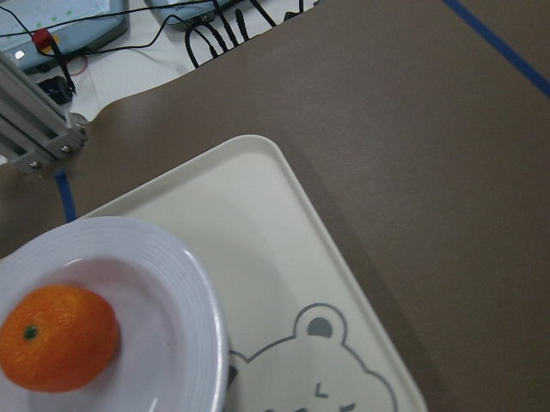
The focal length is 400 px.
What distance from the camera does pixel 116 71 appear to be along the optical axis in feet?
1.944

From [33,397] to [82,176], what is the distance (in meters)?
0.188

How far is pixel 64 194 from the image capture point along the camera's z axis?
0.368 meters

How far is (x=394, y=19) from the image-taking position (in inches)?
14.67

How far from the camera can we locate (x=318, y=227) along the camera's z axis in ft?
0.958

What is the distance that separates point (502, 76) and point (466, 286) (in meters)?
0.178

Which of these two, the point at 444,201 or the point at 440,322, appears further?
the point at 444,201

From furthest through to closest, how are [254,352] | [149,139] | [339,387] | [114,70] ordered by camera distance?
[114,70]
[149,139]
[254,352]
[339,387]

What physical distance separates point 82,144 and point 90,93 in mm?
234

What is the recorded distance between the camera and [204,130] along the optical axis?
36.6cm

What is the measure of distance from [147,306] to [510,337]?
9.78 inches

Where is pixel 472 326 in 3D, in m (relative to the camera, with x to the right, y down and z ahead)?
(0.123, 0.077, 0.250)

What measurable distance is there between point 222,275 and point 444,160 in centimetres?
19.0

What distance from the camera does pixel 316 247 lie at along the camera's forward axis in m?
0.292

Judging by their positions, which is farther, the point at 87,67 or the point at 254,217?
the point at 87,67

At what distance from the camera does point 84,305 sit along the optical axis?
0.873 feet

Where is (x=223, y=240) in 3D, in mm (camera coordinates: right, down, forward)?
(-42, 28, 312)

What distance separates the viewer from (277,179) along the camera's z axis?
32.5 centimetres

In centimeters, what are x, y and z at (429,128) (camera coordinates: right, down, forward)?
(12.2, -6.1, 31.5)

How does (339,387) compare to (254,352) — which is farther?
(254,352)

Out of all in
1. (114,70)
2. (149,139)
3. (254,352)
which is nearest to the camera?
(254,352)

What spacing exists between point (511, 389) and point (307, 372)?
0.121 meters

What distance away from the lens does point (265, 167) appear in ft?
1.092
